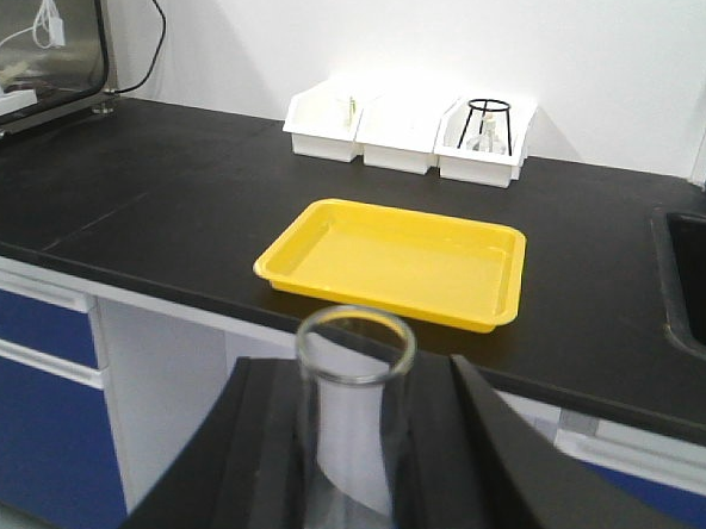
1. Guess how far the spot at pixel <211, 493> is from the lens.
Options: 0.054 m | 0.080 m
0.080 m
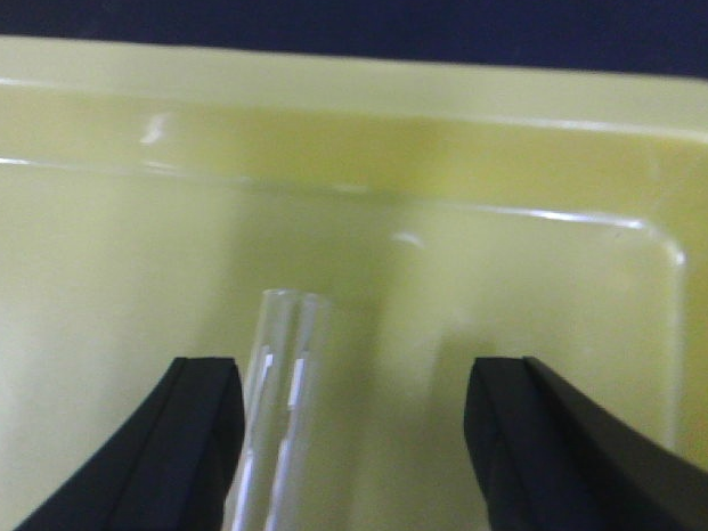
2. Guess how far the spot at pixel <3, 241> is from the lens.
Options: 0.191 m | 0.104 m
0.191 m
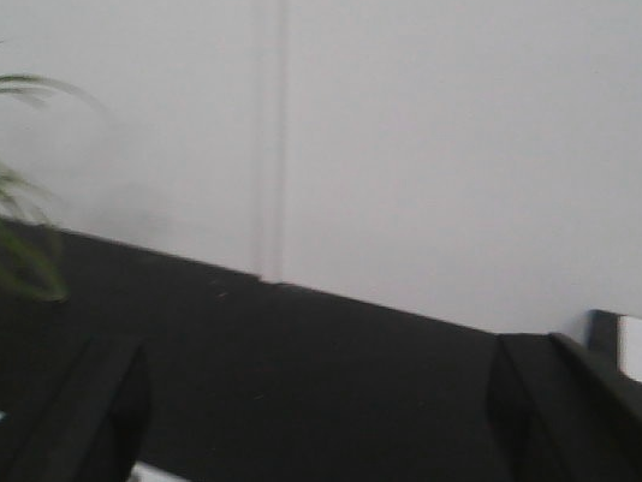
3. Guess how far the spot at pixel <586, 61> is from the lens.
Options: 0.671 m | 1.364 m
0.671 m
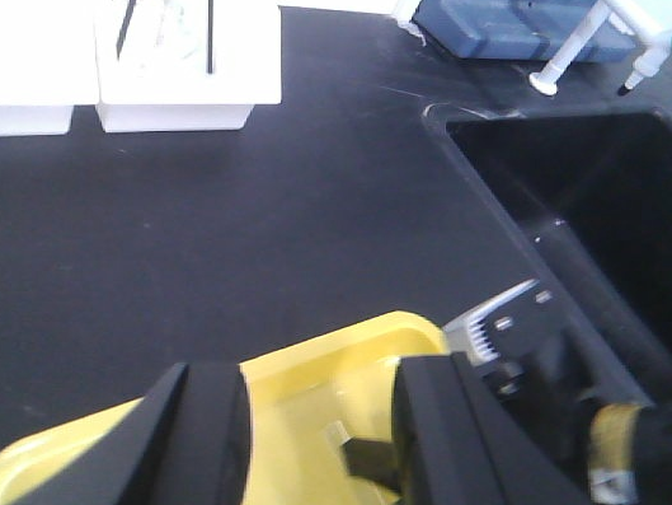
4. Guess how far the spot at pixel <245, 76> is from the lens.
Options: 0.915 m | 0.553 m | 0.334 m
0.553 m
